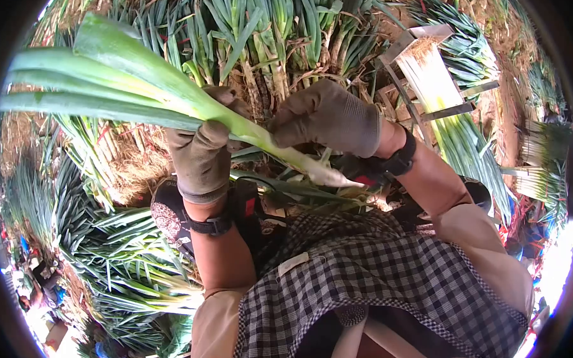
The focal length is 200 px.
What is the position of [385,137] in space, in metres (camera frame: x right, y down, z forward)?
(0.107, -0.044, 0.187)

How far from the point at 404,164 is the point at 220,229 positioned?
9.93 inches

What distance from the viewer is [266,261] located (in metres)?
0.360

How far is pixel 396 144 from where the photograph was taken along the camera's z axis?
19.1cm

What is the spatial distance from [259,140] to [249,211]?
5.40 inches

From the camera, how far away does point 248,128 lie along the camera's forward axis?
17.3 centimetres

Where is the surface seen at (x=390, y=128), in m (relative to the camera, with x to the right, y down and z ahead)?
(0.114, -0.055, 0.187)

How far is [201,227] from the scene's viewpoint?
0.239 metres

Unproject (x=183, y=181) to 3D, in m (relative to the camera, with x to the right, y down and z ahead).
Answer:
(-0.110, 0.003, 0.187)

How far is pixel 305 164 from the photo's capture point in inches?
10.23

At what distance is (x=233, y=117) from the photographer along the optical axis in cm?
15.7

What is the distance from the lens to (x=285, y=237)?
15.45 inches

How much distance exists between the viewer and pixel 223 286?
12.07 inches

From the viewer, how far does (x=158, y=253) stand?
72.2 centimetres
